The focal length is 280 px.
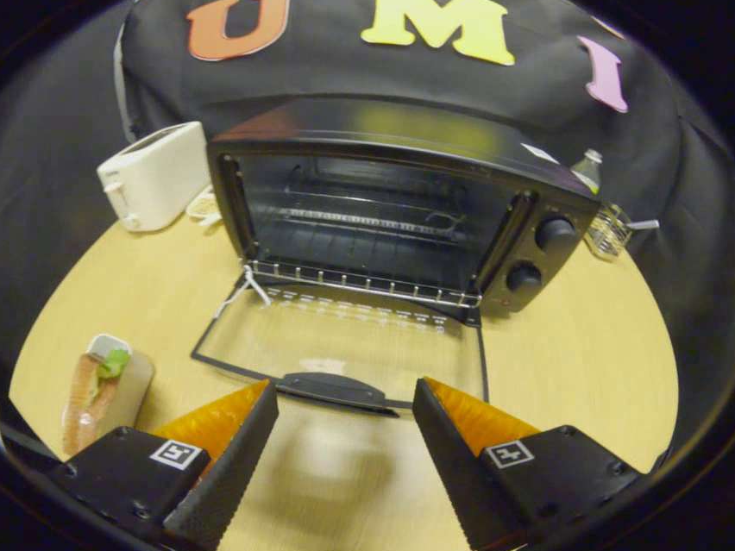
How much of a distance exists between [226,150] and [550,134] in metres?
0.711

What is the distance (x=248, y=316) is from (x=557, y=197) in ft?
1.068

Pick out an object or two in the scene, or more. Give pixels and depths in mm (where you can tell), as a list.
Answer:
- wire holder (609, 230)
- black toaster oven (393, 213)
- dark handle (333, 390)
- white toaster (154, 175): 298 mm
- small dish (205, 206): 407 mm
- wooden table (582, 351)

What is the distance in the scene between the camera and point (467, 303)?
279mm

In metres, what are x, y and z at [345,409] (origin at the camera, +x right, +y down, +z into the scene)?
(-0.018, 0.139, 0.224)

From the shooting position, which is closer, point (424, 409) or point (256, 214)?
point (424, 409)

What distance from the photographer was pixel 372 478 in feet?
0.563

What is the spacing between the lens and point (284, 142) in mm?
176

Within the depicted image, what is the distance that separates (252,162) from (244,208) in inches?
2.04

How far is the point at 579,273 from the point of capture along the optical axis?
0.392 metres

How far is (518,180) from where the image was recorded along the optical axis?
0.549ft

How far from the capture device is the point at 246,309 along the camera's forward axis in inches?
11.42

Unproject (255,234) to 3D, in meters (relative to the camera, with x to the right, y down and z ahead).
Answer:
(-0.118, -0.051, 0.277)

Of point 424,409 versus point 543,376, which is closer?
point 424,409

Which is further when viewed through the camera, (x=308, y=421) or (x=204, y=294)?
(x=204, y=294)

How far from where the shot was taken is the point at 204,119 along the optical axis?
0.493 m

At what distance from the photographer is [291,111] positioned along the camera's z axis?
247mm

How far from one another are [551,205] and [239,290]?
0.318m
